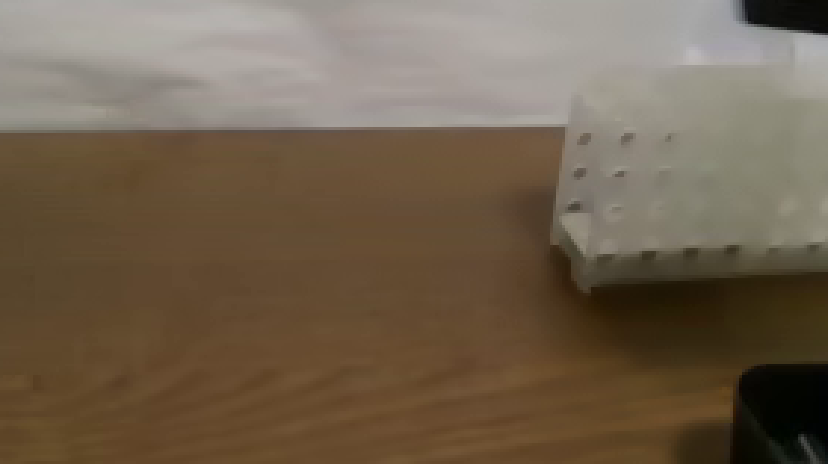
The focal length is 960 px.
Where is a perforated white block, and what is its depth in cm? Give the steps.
Location: (743, 169)
Edges: (748, 69), (760, 272)
Span in pixels = √((760 − 748)² + (272 − 69)²) = 203 px
Physical span ≈ 10.1 cm
Distance from the camera = focal length × physical span ÷ span in pixels = 960 × 10.1 ÷ 203 = 47.8 cm
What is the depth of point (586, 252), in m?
0.466
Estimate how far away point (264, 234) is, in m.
0.510
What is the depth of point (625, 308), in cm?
45.5
